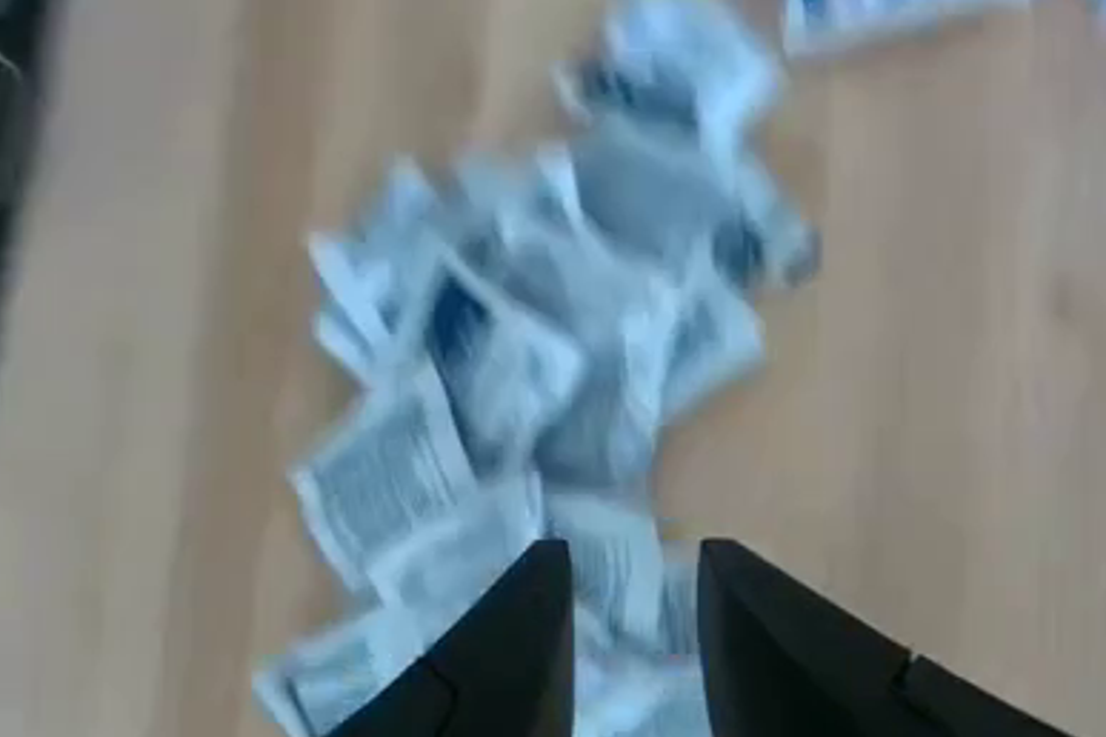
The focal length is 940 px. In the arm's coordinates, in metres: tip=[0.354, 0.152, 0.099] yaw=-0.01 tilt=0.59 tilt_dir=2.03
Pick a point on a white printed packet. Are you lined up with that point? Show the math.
White printed packet: pixel (384, 478)
Where the gripper would land: (752, 591)
Gap right in the image ≈ -0.085 m
Gap up in the image ≈ 0.027 m
Image right, in the arm's axes = (cos(yaw), sin(yaw)) = (cos(-0.01), sin(-0.01)) = (1.000, -0.010)
Image up, in the arm's axes = (-sin(yaw), cos(yaw)) = (0.010, 1.000)
Move = gap right × image right + gap up × image up = -0.085 × (1.000, -0.010) + 0.027 × (0.010, 1.000) = (-0.085, 0.028) m
Goal = tip + move = (0.354, 0.152) + (-0.085, 0.028) = (0.269, 0.180) m
Length of the move = √((-0.085)² + 0.028²) = 0.089 m
Lined up (within 0.02 m)? 0.089 ≥ 0.02, so no
